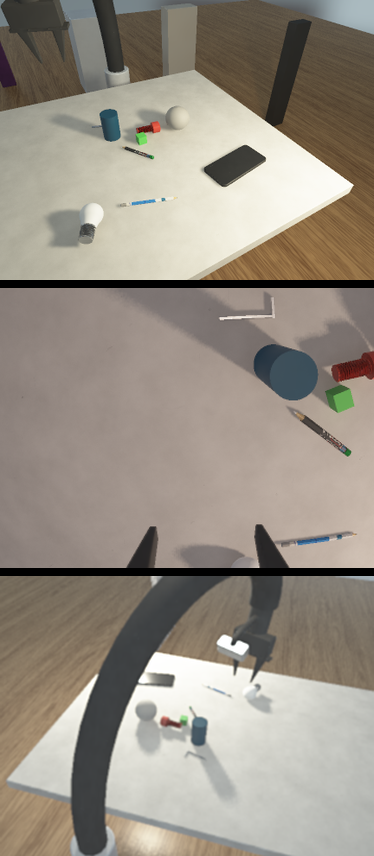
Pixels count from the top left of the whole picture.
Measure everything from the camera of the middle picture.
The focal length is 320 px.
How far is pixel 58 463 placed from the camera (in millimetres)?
370

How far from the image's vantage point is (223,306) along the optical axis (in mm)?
313

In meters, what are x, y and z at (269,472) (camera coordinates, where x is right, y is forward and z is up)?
(0.098, 0.372, -0.052)

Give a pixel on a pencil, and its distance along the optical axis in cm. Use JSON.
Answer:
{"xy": [323, 434], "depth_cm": 34.7}

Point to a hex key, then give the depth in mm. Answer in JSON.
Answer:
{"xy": [252, 315], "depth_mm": 311}

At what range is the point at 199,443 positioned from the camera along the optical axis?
361 millimetres

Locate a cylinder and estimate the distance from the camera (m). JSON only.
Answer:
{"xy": [286, 371], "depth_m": 0.261}

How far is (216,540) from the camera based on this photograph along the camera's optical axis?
405mm

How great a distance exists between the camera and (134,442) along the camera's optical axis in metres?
0.361

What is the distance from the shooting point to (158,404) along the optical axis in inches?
13.66

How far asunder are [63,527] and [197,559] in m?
0.190

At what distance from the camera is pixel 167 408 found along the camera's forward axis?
348 mm

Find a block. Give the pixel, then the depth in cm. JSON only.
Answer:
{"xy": [340, 398], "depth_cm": 31.9}

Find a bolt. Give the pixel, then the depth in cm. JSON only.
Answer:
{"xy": [362, 367], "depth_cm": 30.6}

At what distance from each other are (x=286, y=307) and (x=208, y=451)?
18.1cm

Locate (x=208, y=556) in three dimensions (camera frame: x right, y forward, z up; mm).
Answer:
(29, 415, -176)

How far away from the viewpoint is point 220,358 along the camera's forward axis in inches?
13.00
